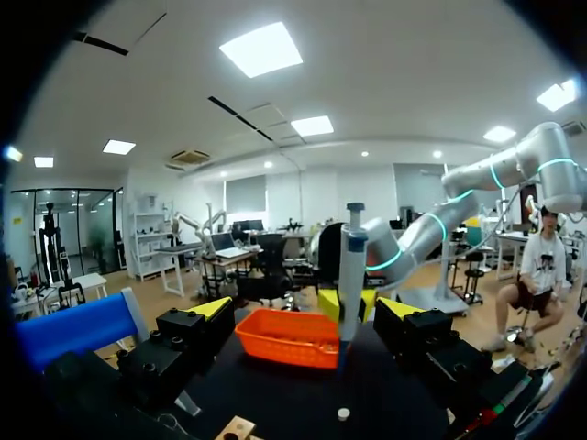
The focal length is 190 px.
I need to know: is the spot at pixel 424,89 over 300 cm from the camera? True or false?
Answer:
false
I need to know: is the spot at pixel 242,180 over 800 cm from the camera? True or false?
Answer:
false
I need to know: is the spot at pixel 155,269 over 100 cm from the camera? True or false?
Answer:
true
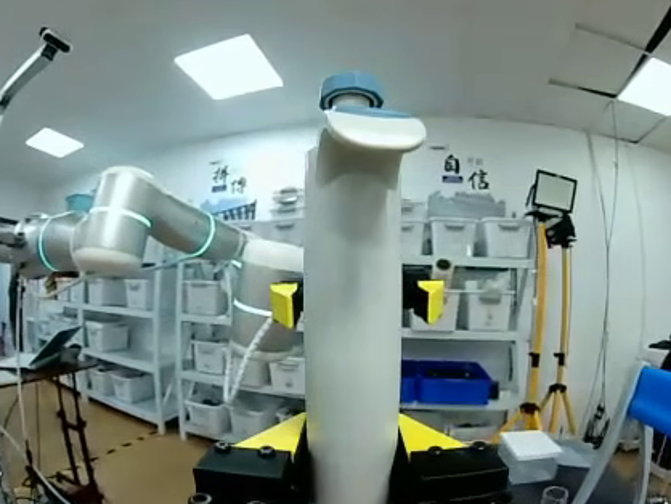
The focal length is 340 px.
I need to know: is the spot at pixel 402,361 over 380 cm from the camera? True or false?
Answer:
false
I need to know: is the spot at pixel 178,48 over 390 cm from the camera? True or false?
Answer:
false
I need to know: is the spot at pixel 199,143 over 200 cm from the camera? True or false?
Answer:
true
